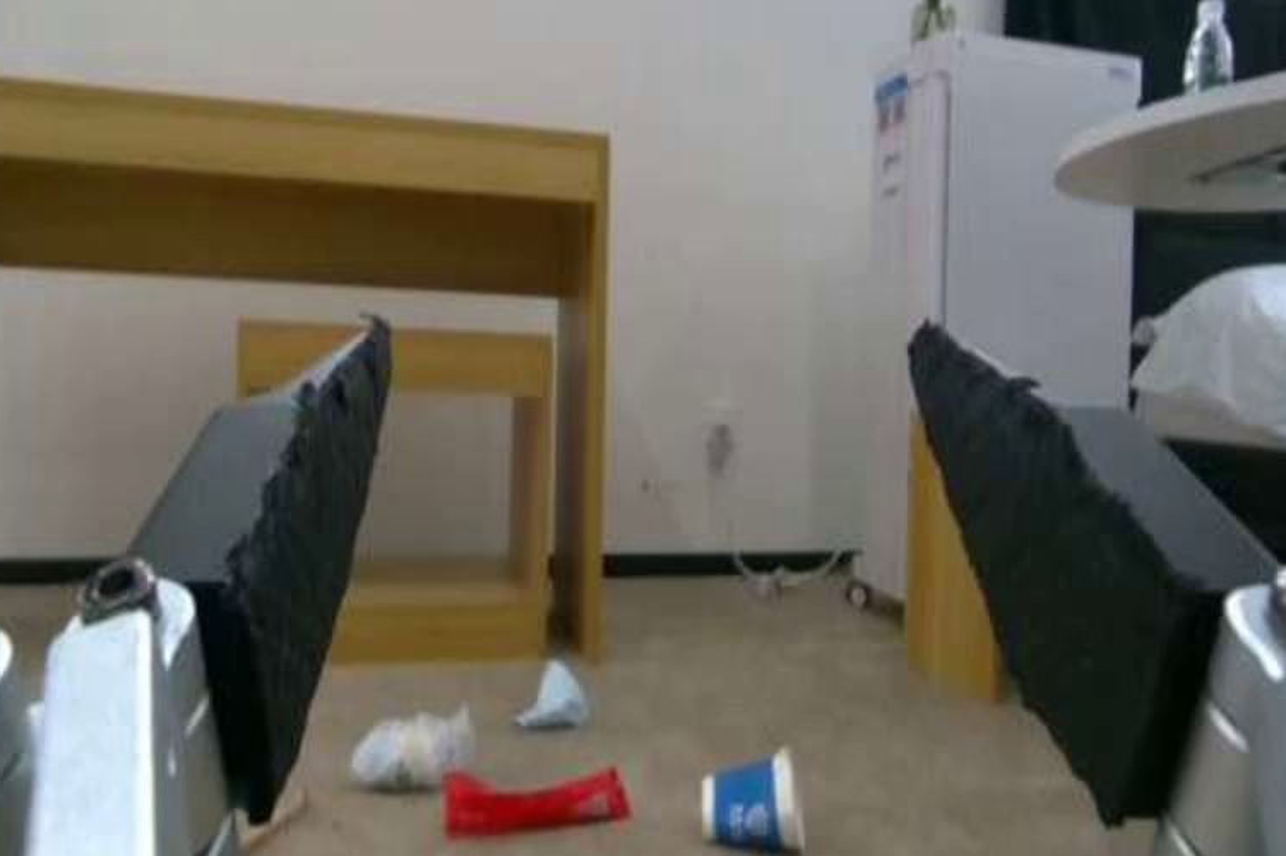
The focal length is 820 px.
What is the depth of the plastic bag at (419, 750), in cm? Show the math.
Physical size ≈ 15.9 cm
Edges: (351, 762), (473, 742)
Apparent size = √((473 − 351)² + (762 − 742)²) = 124 px
Distance from the camera = focal length × physical size / apparent size = 820 × 15.9 / 124 = 105.1 cm
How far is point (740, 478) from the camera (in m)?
2.328
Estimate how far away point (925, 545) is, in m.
1.605
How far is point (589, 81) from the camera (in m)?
2.224
